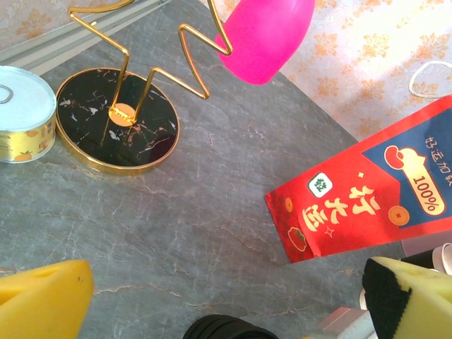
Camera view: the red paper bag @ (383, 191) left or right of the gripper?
right

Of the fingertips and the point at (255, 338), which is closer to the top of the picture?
the fingertips

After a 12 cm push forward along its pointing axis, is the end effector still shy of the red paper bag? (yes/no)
yes

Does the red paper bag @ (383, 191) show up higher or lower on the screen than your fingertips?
higher

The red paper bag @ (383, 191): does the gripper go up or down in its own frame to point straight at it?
down

